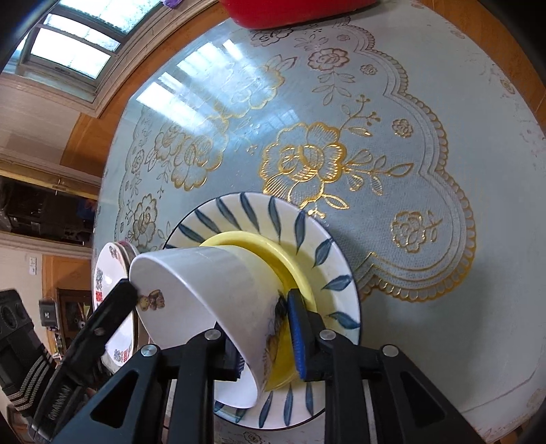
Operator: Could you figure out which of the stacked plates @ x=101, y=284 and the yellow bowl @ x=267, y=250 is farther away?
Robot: the stacked plates
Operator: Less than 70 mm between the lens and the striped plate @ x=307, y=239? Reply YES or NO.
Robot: NO
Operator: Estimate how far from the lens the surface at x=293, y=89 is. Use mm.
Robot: 201 mm
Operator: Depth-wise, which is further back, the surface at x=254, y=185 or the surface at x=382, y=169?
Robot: the surface at x=254, y=185
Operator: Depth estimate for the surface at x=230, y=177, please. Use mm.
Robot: 222 mm
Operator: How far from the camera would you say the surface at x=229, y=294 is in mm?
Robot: 85 mm
